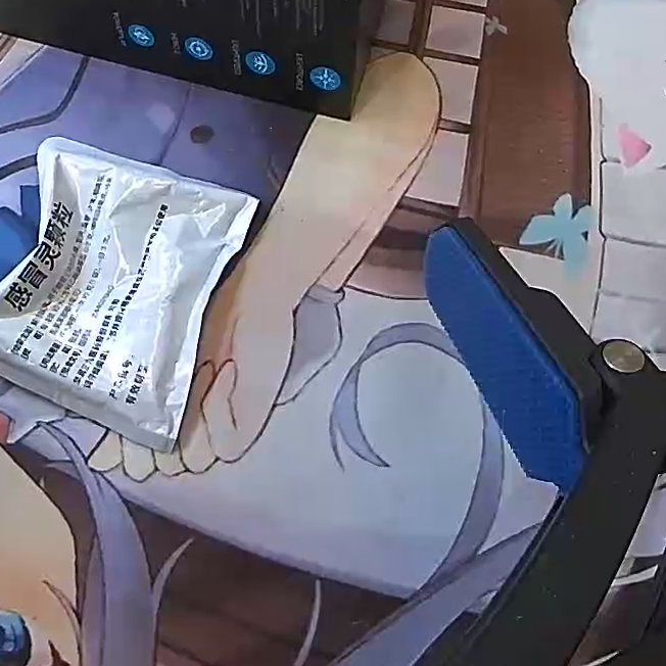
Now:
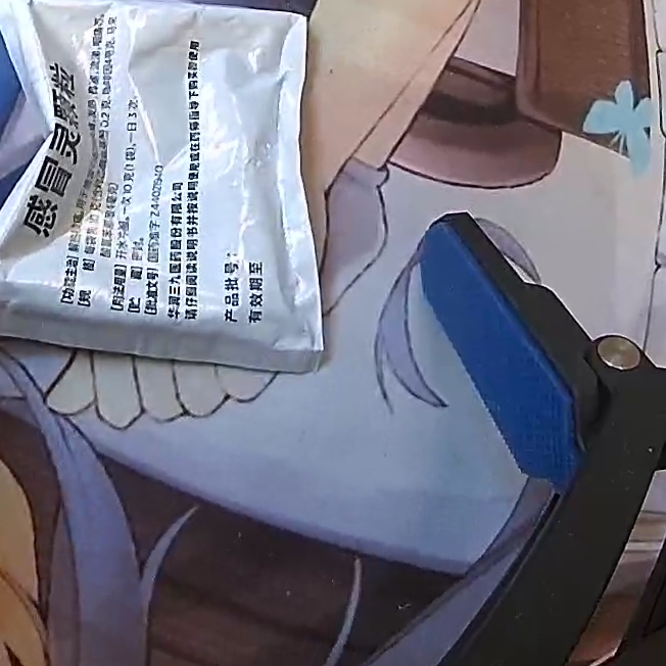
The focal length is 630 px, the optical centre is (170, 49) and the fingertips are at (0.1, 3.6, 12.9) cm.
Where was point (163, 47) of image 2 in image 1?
[140, 205]
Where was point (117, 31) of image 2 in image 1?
[111, 187]
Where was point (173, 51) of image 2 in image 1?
[146, 209]
